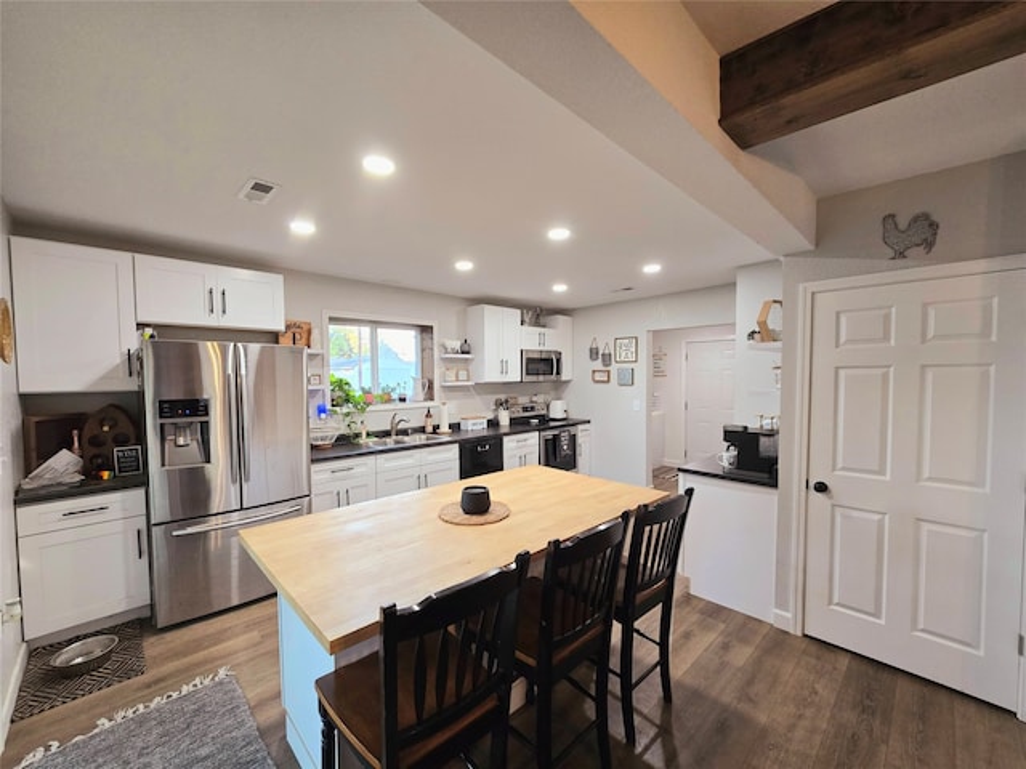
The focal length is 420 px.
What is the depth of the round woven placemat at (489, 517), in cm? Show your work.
Edge pixels: (438, 515), (510, 512)
True size ≈ 32.5 cm
Apparent size = √((510 − 438)² + (515 − 512)²) = 72 px
Depth = focal length × true size / apparent size = 420 × 32.5 / 72 = 189.6 cm
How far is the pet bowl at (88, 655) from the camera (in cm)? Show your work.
Edge pixels: (50, 669), (119, 641)
True size ≈ 38.8 cm
Apparent size = √((119 − 50)² + (669 − 641)²) = 74 px
Depth = focal length × true size / apparent size = 420 × 38.8 / 74 = 220.2 cm
